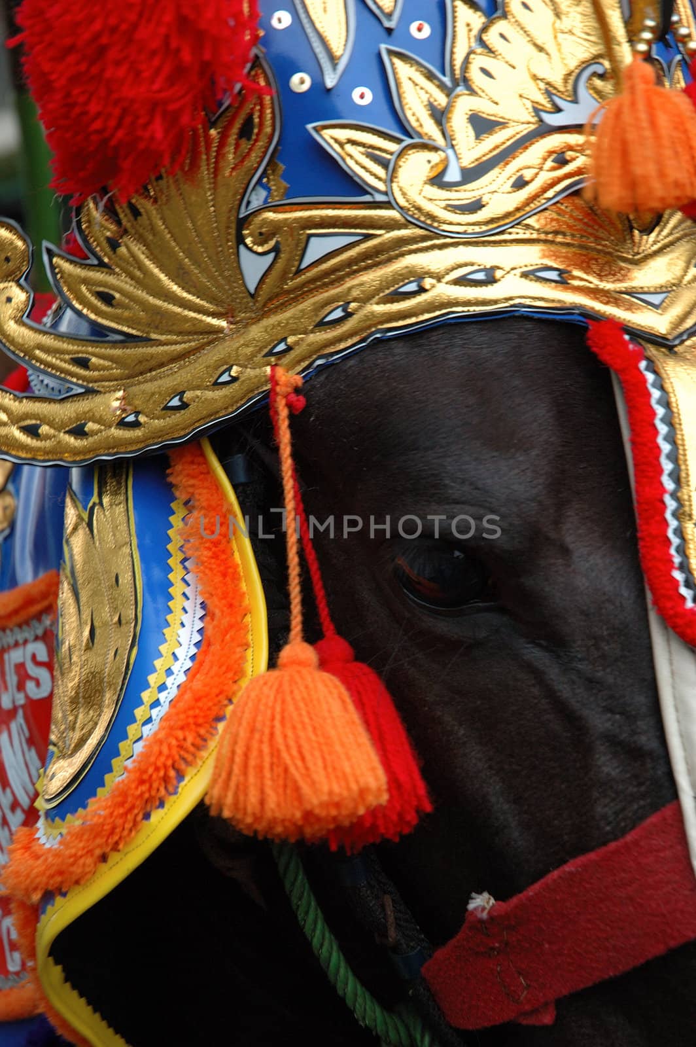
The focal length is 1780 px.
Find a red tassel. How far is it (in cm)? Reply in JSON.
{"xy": [386, 752], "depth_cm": 78.2}
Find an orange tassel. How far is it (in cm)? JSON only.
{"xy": [295, 724], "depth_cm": 74.3}
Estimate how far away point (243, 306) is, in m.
0.825
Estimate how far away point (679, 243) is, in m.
0.810
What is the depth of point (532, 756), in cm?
77.2
